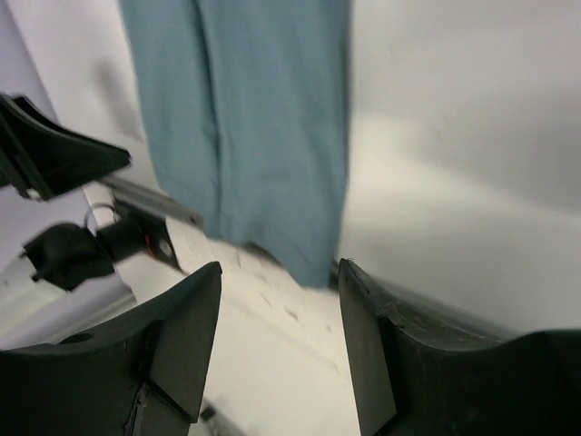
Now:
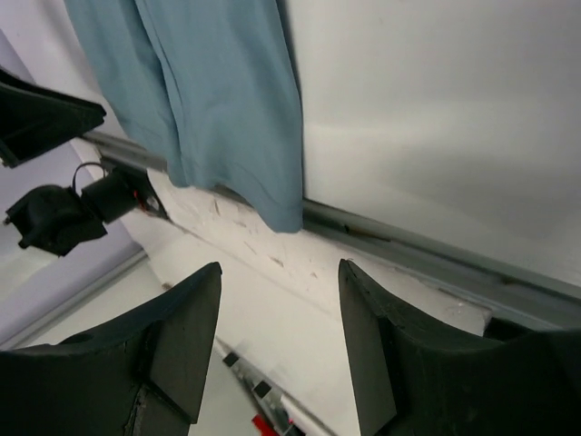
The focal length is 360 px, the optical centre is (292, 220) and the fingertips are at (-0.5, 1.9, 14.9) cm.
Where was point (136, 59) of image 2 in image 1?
[200, 133]
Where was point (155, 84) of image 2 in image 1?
[211, 154]
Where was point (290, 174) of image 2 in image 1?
[327, 241]
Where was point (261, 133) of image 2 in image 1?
[308, 206]
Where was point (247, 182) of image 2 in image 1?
[281, 243]
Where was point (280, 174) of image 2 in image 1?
[318, 240]
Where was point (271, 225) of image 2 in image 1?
[299, 280]
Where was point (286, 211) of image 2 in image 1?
[317, 270]
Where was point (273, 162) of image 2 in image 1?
[314, 230]
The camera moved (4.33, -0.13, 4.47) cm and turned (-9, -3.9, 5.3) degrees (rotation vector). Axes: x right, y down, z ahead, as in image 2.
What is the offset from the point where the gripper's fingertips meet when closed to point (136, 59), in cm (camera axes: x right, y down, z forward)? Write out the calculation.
In image 1: (200, 133)
Lens distortion: small
Corrected for the turn = (200, 133) rotated by (9, 3.9, -5.3) degrees = (211, 81)
Parallax in x = 211 - 136 = 75 px
Pixels from centre = 211 - 292 = -81 px
Depth = (focal length × move right - pixels from centre × move ahead) / parallax = (360 × 4.33 - (-81) × 4.47) / 75 = (1558.8 - (-362.07)) / 75 = 1920.87 / 75 = 25.6 cm
Right of the camera ≈ -11.2 cm
Down from the camera ≈ -11.6 cm
Offset = (right, down, depth) - fingertips = (-11.2, -11.6, 25.6) - (-0.5, 1.9, 14.9) = (-10.7, -13.5, 10.7) cm
If I closed now, would that point be between the fingertips? no
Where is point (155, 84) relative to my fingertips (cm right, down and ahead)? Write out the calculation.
In image 1: (211, 154)
Lens distortion: small
Corrected for the turn = (211, 154) rotated by (9, 3.9, -5.3) degrees = (225, 102)
Parallax in x = 225 - 155 = 70 px
Pixels from centre = 225 - 292 = -67 px
Depth = (focal length × move right - pixels from centre × move ahead) / parallax = (360 × 4.33 - (-67) × 4.47) / 70 = (1558.8 - (-299.49)) / 70 = 1858.29 / 70 = 26.5 cm
Right of the camera = (x - centre x) × depth / focal length = (155 - 292) × 26.5 / 360 = -10.1 cm
Down from the camera = (y - centre y) × depth / focal length = (84 - 220) × 26.5 / 360 = -10.0 cm
Offset = (right, down, depth) - fingertips = (-10.1, -10.0, 26.5) - (-0.5, 1.9, 14.9) = (-9.6, -11.9, 11.6) cm
If I closed now, would that point be between the fingertips? no
